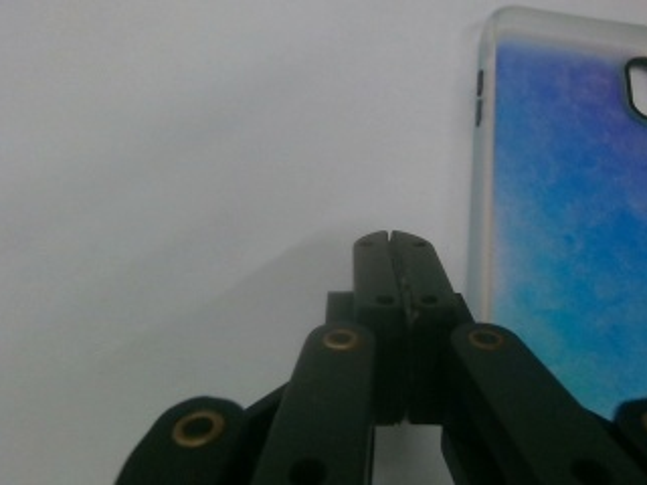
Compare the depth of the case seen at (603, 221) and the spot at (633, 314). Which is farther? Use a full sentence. Ranking the case seen at (603, 221) and the spot at (633, 314) by depth, the farther comes out as the case seen at (603, 221).
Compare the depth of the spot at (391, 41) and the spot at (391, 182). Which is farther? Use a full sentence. Ranking the spot at (391, 41) and the spot at (391, 182) by depth, the farther comes out as the spot at (391, 41).
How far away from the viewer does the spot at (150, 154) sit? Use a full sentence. The spot at (150, 154) is at a depth of 13 cm.
